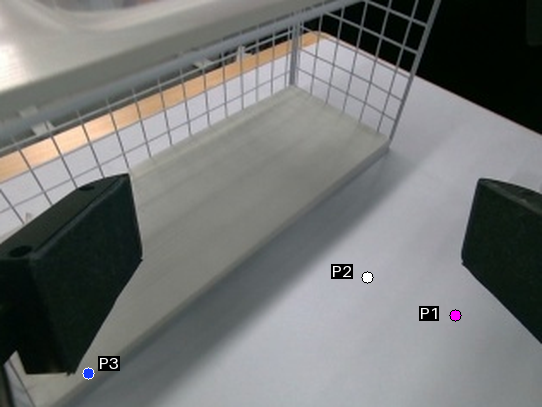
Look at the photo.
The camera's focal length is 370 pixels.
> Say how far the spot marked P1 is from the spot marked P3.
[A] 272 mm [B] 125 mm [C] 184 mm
A
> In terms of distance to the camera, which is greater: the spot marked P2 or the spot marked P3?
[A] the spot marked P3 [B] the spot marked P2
B
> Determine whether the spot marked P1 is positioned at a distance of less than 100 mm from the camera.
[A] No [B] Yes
A
